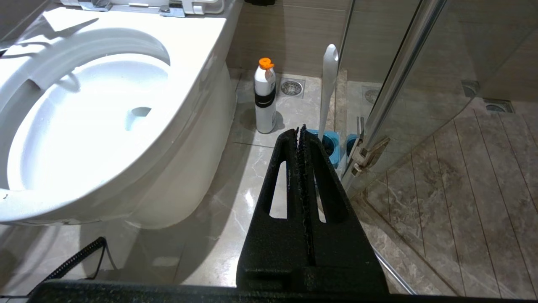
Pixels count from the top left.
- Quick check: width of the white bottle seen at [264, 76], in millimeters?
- 61 millimeters
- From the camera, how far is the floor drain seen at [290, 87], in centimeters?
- 103.5 centimeters
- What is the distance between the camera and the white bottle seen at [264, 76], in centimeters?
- 73.4 centimeters
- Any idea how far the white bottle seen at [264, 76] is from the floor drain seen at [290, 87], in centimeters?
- 31.8 centimeters
